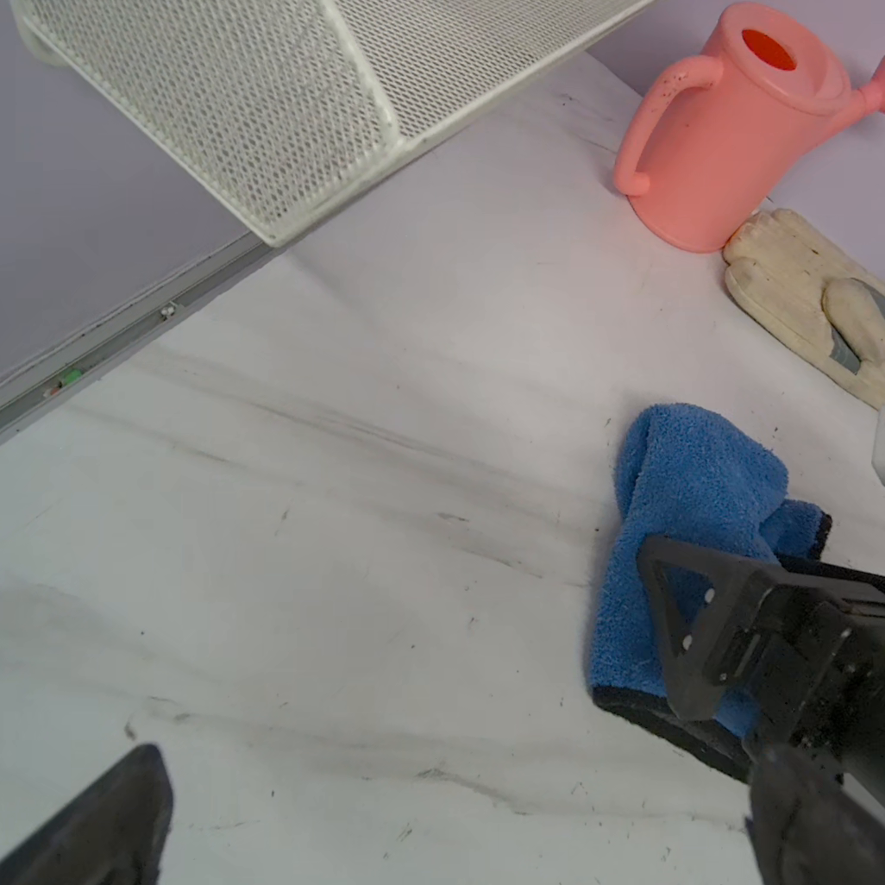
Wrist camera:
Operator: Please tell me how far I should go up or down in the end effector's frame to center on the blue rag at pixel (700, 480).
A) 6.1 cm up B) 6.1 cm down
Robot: B
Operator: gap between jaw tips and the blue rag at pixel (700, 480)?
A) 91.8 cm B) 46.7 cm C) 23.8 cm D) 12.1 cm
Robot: C
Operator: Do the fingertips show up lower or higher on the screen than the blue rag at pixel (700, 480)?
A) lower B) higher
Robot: A
